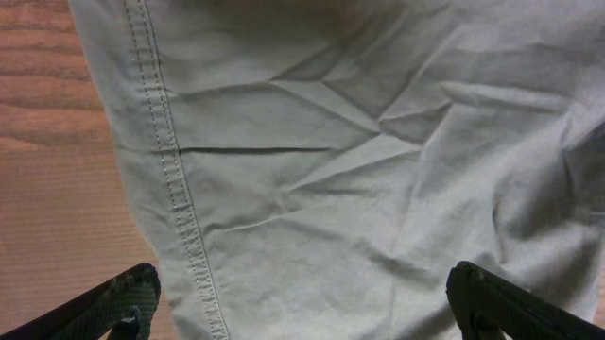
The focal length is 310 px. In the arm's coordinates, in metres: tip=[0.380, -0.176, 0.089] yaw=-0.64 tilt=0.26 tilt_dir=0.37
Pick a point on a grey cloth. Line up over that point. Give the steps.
Grey cloth: at (360, 138)
Going straight down, the gripper lands at: (282, 188)
Offset right in the picture ~ 0.048 m
Offset up in the picture ~ 0.031 m
Picture right, in the arm's axes = (cos(yaw), sin(yaw)) = (cos(-0.64), sin(-0.64)) = (0.802, -0.597)
Picture up, in the arm's axes = (-sin(yaw), cos(yaw)) = (0.597, 0.802)
Move = offset right * picture right + offset up * picture up = 0.048 * (0.802, -0.597) + 0.031 * (0.597, 0.802) = (0.057, -0.004) m
Target = tip + move = (0.380, -0.176) + (0.057, -0.004) = (0.437, -0.180) m
Distance to move = sqrt(0.057**2 + (-0.004)**2) = 0.057 m
Lined up before the move (within 0.02 m)? 0.057 >= 0.02, so no
